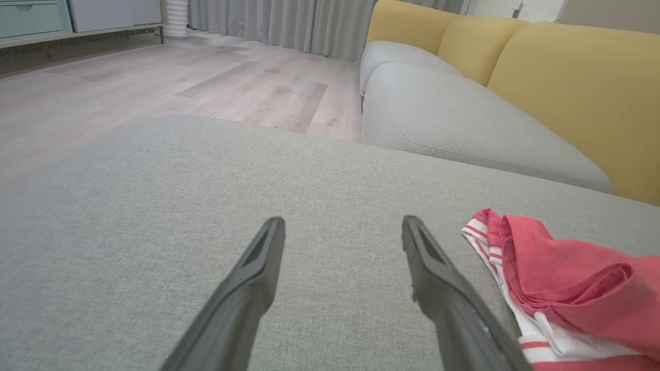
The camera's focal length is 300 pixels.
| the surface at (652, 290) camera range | 0.160 m. |
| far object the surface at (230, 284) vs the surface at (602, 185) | The surface at (602, 185). |
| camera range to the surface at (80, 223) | 0.239 m. |
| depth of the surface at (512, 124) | 0.762 m. |
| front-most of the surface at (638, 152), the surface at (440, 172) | The surface at (440, 172). |
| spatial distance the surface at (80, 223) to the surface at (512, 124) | 0.883 m. |
